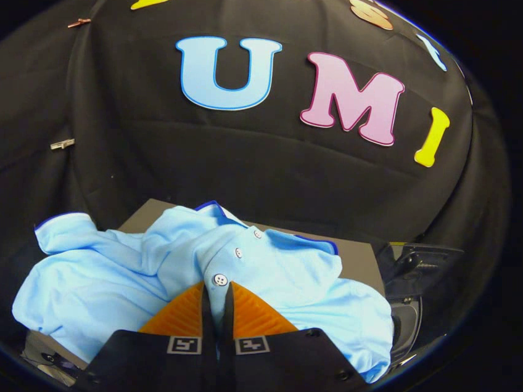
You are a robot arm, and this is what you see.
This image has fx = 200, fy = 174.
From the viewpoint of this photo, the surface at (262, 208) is 811mm away.
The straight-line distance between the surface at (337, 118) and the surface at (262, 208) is 485mm.
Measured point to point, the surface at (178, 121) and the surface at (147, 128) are 126mm apart.
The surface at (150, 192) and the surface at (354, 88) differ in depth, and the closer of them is the surface at (354, 88).
